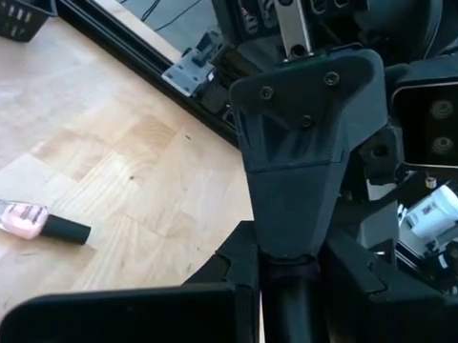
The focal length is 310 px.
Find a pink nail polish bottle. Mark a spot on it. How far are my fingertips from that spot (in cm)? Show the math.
Where the fingertips would meet: at (287, 228), depth ~ 11.0 cm
Pink nail polish bottle: at (23, 220), depth ~ 21.2 cm
Ahead = object depth - fingertip depth = 21.2 - 11.0 = 10.2 cm
Right of the fingertips ~ -17.3 cm
Down from the fingertips ~ 1.3 cm
Distance = sqrt(ahead**2 + right**2 + down**2) = sqrt(10.2**2 + (-17.3)**2 + 1.3**2) = 20.1 cm
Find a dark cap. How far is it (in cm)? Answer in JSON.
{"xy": [284, 291], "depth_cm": 7.7}
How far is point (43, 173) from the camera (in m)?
0.260
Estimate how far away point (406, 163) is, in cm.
15.7
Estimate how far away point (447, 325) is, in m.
0.037
